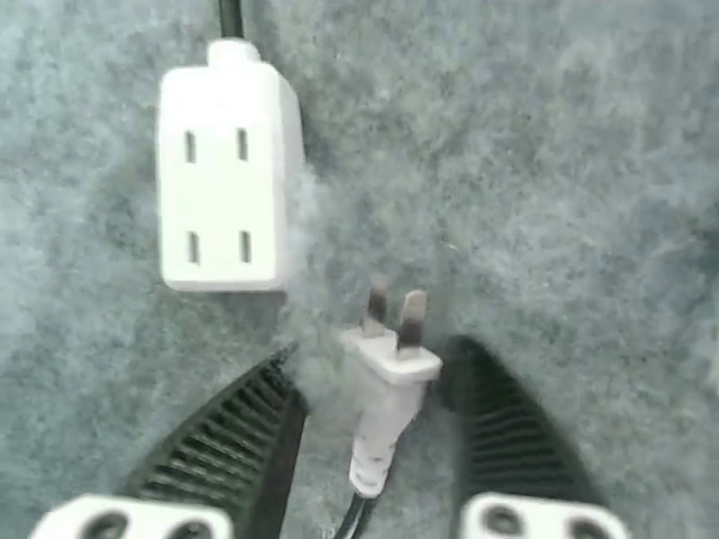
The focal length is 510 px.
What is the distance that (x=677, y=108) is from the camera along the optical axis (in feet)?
0.372

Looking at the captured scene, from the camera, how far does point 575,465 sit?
8.6 cm

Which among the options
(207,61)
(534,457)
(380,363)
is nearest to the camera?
(534,457)

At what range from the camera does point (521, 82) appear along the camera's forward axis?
119mm

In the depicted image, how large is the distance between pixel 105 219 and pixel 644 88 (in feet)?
0.452

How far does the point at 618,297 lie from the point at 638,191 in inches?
0.96

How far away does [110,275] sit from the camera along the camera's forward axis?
137 mm

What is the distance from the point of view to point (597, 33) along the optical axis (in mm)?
116

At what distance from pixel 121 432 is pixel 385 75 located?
11.7 centimetres

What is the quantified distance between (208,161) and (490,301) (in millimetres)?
72

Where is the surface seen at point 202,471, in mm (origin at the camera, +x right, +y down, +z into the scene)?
(-28, 34, 85)

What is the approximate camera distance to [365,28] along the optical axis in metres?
0.125

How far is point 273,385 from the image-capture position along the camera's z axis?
111 mm

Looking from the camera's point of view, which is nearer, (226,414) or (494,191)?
(226,414)

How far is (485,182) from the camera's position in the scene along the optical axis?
121 mm

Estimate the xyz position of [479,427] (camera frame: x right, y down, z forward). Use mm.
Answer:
(21, 30, 96)

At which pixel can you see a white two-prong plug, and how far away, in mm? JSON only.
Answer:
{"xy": [388, 364], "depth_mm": 109}

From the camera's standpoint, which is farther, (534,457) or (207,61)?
(207,61)

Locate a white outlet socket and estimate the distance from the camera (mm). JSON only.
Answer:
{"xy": [229, 179], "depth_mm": 110}
